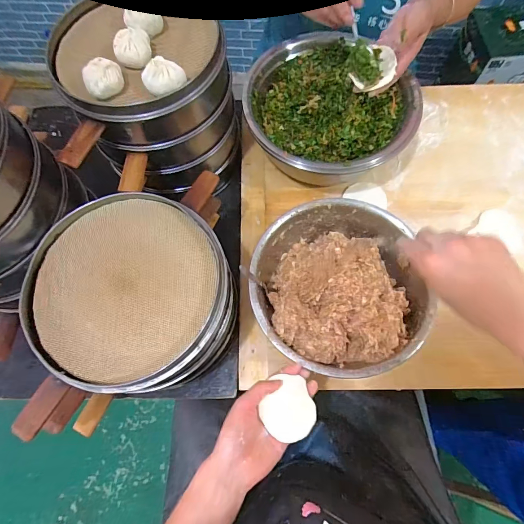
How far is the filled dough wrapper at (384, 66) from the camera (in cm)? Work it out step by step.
Opposite edges: (348, 73), (396, 72)
Physical size ≈ 7.3 cm
Size in the image = √((396 - 348)² + (73 - 72)²) = 48 px
Focal length ≈ 330 px
Distance from the camera = focal length × physical size / size in the image = 330 × 7.3 / 48 = 50.2 cm
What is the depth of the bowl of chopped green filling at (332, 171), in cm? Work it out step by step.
Opposite edges: (242, 108), (422, 108)
Physical size ≈ 33.7 cm
Size in the image = 422 - 242 = 180 px
Distance from the camera = focal length × physical size / size in the image = 330 × 33.7 / 180 = 61.8 cm
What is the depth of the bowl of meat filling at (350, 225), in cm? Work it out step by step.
Opposite edges: (249, 294), (433, 295)
Physical size ≈ 28.9 cm
Size in the image = √((433 - 249)² + (295 - 294)²) = 184 px
Distance from the camera = focal length × physical size / size in the image = 330 × 28.9 / 184 = 51.8 cm
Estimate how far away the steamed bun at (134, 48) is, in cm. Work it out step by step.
Opposite edges: (132, 27), (132, 69)
Physical size ≈ 5.7 cm
Size in the image = 69 - 27 = 42 px
Distance from the camera = focal length × physical size / size in the image = 330 × 5.7 / 42 = 44.8 cm
